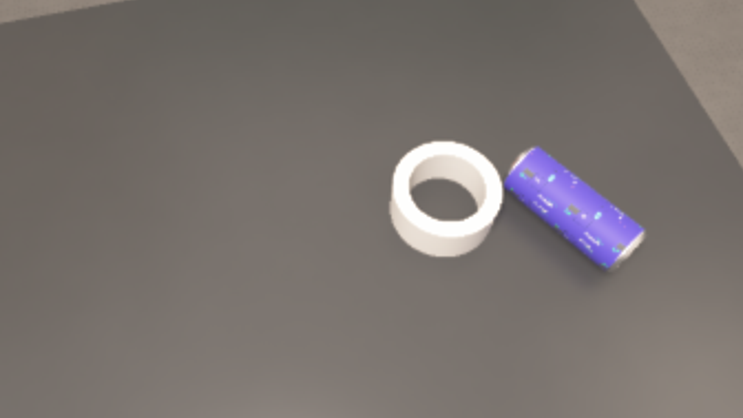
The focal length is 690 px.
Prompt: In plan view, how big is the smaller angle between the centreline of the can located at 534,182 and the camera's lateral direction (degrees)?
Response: 46

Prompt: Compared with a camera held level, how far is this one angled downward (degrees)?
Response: 63

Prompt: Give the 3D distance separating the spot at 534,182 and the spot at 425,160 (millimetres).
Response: 106

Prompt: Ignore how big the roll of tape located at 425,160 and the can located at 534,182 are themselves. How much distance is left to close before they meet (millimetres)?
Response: 11

